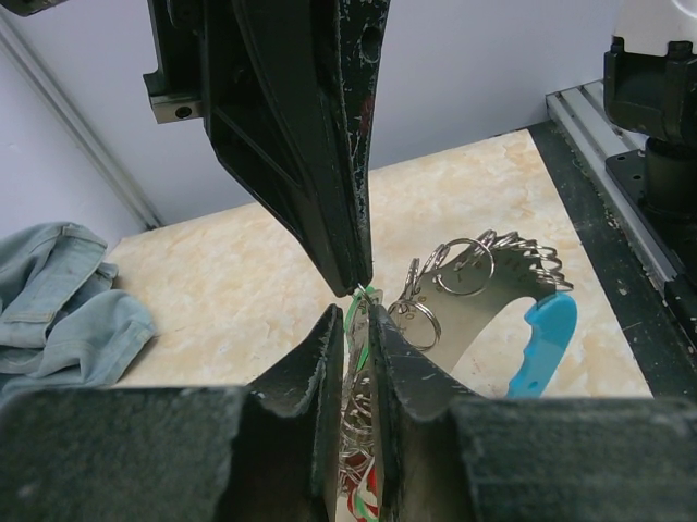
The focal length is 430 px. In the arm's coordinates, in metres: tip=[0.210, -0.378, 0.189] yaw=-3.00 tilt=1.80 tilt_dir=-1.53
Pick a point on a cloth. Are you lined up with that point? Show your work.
Cloth: pixel (71, 331)
Going straight down, the gripper lands at: (356, 316)
Error right in the picture ≈ -0.376 m
Error up in the picture ≈ 0.214 m (measured in the arm's xy plane; from this camera angle, the point appears below the landing spot)
Picture right, in the arm's axes = (cos(yaw), sin(yaw)) = (cos(-3.00), sin(-3.00)) = (-0.990, -0.141)
Picture up, in the arm's axes = (-sin(yaw), cos(yaw)) = (0.141, -0.990)
Move = error right × picture right + error up × picture up = -0.376 × (-0.990, -0.141) + 0.214 × (0.141, -0.990) = (0.402, -0.159) m
Goal = tip + move = (0.210, -0.378) + (0.402, -0.159) = (0.612, -0.537) m
Distance to move = √(0.402² + (-0.159)²) = 0.432 m
Lined up (within 0.02 m)? 0.432 ≥ 0.02, so no
